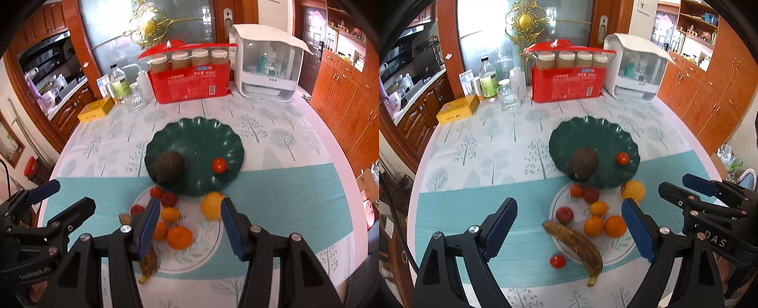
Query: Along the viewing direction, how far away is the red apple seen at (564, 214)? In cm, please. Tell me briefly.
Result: 25.8 centimeters, roughly.
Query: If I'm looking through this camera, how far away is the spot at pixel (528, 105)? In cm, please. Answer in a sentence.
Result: The spot at pixel (528, 105) sits about 50.8 centimeters away.
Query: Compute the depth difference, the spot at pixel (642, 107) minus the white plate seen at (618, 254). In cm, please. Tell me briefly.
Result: 33.1 centimeters behind.
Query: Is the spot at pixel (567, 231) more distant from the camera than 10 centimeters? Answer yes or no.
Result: Yes.
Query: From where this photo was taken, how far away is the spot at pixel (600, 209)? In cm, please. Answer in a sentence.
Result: That's 26.8 centimeters.
